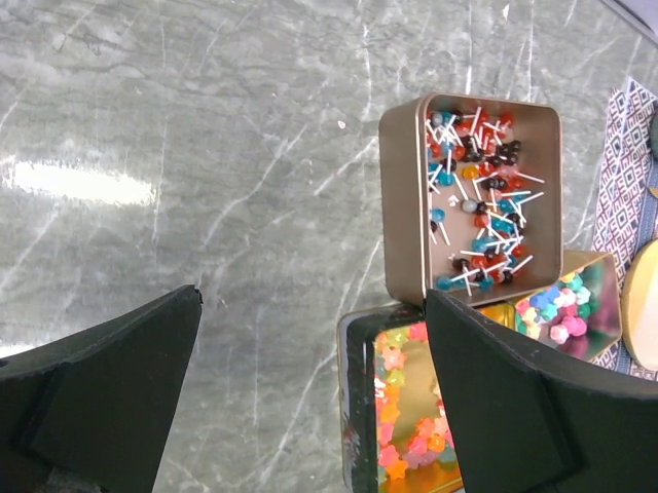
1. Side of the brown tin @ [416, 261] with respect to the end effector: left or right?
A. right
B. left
A. right
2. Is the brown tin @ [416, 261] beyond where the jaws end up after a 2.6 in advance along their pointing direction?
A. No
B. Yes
B. Yes
